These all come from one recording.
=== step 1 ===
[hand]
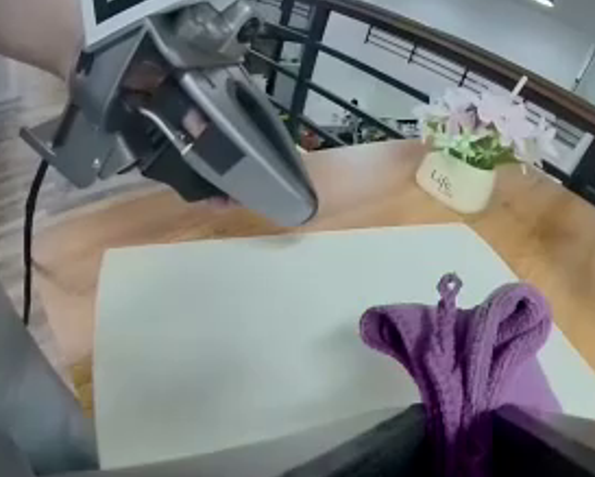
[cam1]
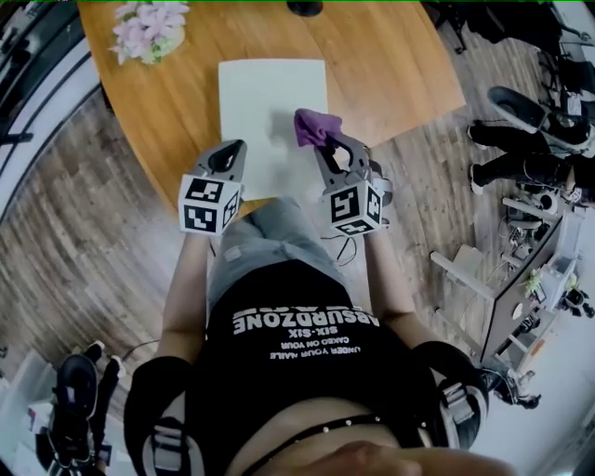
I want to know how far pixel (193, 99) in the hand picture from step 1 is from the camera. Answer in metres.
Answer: approx. 0.172 m
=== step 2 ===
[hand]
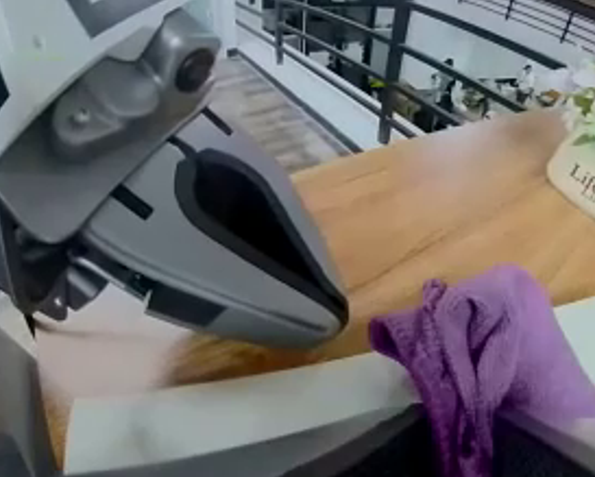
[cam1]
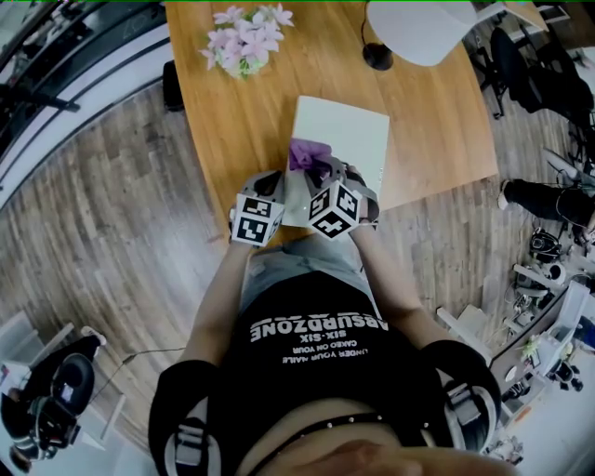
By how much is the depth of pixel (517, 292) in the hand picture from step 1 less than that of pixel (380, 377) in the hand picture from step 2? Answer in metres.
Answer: 0.038 m
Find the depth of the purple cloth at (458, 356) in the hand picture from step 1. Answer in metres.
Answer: approx. 0.094 m
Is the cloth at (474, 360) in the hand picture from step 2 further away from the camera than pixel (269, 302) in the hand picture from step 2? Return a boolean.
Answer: false
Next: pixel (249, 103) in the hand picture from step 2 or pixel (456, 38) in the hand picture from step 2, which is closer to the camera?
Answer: pixel (249, 103) in the hand picture from step 2
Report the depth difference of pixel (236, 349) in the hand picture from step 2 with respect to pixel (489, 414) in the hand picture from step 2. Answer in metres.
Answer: approx. 0.129 m
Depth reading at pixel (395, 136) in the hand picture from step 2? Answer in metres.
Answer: approx. 1.619 m
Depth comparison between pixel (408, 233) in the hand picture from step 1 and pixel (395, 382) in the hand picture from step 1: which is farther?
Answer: pixel (408, 233) in the hand picture from step 1
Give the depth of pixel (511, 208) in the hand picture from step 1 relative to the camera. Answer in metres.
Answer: approx. 0.519 m
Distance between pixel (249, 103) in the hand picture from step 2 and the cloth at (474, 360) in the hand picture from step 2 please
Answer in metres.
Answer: approx. 2.397 m
